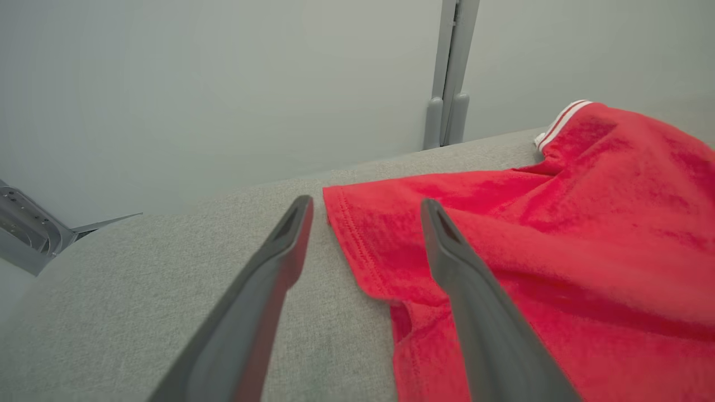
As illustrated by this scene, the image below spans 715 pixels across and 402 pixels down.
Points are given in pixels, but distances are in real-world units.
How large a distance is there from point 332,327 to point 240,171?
57.4 cm

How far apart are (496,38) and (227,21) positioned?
54.0 cm

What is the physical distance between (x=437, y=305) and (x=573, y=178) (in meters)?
0.181

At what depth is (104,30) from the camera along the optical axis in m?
0.420

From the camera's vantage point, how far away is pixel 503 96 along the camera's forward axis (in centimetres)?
68.6

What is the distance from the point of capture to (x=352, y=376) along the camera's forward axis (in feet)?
0.540

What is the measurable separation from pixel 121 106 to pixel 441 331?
661mm

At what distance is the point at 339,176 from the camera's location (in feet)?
1.038

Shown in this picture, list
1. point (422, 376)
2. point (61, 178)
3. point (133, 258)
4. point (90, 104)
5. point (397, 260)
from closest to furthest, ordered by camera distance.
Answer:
point (422, 376)
point (397, 260)
point (133, 258)
point (90, 104)
point (61, 178)

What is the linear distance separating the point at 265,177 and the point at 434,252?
658 mm

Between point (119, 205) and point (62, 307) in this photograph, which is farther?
point (119, 205)

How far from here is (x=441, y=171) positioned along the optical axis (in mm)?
304

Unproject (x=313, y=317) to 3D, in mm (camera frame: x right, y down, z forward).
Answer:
(-31, 90, 192)

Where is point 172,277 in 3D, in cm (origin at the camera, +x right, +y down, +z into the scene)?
(-15.7, 7.3, 22.6)

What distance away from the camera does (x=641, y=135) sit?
226mm

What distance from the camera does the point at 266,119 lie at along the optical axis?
1.948 feet

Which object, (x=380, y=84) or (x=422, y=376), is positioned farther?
(x=380, y=84)

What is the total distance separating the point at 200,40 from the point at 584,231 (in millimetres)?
602

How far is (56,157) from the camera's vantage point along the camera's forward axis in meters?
0.539

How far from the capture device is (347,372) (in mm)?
167

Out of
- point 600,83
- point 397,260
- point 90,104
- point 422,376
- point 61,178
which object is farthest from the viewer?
point 600,83

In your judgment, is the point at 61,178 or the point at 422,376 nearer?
the point at 422,376

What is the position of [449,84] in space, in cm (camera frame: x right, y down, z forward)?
(21.8, -25.2, 63.6)
